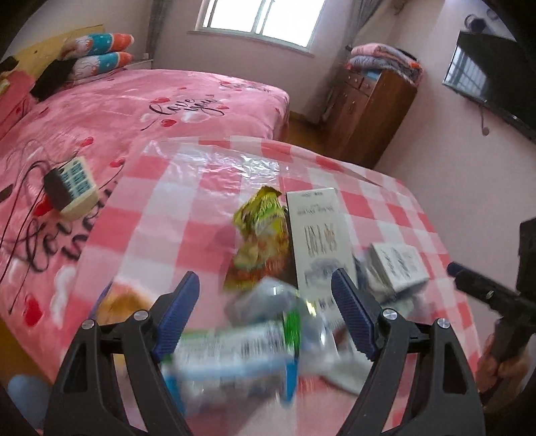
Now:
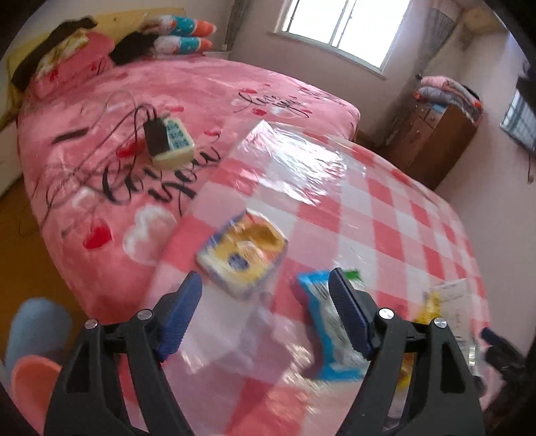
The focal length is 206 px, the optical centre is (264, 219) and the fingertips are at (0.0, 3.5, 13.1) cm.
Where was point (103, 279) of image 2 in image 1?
[46, 355]
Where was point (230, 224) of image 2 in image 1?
[101, 299]
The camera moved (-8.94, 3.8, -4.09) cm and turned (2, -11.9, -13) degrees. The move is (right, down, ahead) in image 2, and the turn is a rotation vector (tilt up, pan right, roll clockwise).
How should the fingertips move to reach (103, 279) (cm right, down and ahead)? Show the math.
Same point in image 1: (46, 355)
Lens distortion: too large to triangulate
Depth ≈ 19.7 cm
Right of the camera ≈ -21.1 cm
Down from the camera ≈ 7.9 cm
From the fingertips = (right, down, depth) - fingertips = (-21.1, 7.9, 19.7) - (0.0, 3.5, 13.1) = (-21.1, 4.4, 6.6) cm
Would closing now pinch that exact spot? no
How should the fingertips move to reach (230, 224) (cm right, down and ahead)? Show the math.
Same point in image 1: (101, 299)
Lens distortion: too large to triangulate
Depth ≈ 18.6 cm
Right of the camera = (x - centre x) * depth / focal length = (230 - 264) * 18.6 / 206 = -3.1 cm
Down from the camera = (y - centre y) * depth / focal length = (224 - 219) * 18.6 / 206 = 0.5 cm
From the fingertips = (right, down, depth) - fingertips = (-3.1, 0.5, 18.6) - (0.0, 3.5, 13.1) = (-3.1, -3.0, 5.5) cm
Would closing now pinch that exact spot? no
